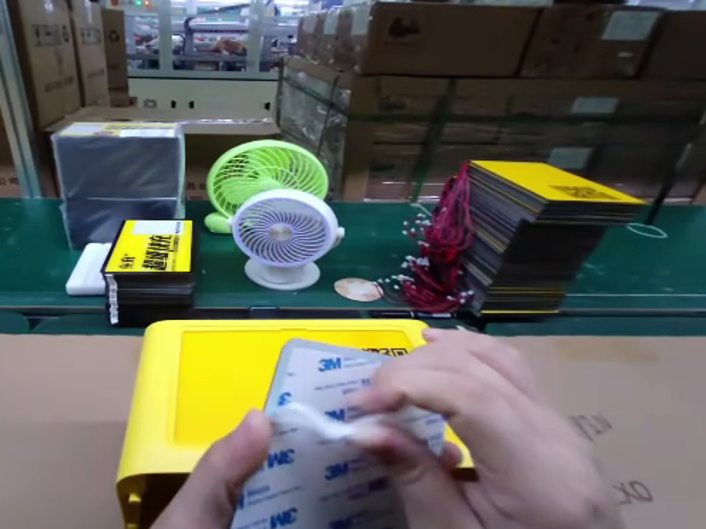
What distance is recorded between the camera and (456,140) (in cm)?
112.8

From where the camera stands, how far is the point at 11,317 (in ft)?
1.795

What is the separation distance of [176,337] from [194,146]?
2.514 feet

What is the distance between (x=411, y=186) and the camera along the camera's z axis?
120.9 centimetres

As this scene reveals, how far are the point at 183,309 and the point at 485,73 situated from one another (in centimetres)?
92.4

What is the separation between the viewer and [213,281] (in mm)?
686

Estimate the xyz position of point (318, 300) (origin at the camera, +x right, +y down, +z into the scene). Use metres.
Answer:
(-0.053, 0.068, 0.693)

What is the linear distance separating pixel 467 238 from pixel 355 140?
0.527m

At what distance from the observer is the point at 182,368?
1.044 ft

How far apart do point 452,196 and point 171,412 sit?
53.9 centimetres

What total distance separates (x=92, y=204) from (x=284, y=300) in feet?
1.226

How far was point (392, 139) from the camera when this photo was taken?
107.6 centimetres

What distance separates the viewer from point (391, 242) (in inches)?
36.01

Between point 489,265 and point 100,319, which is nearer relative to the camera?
point 100,319

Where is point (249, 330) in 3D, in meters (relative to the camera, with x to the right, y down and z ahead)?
(-0.081, 0.068, 0.364)

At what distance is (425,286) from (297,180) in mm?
309

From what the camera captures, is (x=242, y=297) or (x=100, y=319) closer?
(x=100, y=319)

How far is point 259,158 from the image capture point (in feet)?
2.496

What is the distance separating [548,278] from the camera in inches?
27.57

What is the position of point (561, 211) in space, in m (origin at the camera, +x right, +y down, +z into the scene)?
(0.225, -0.085, 0.583)
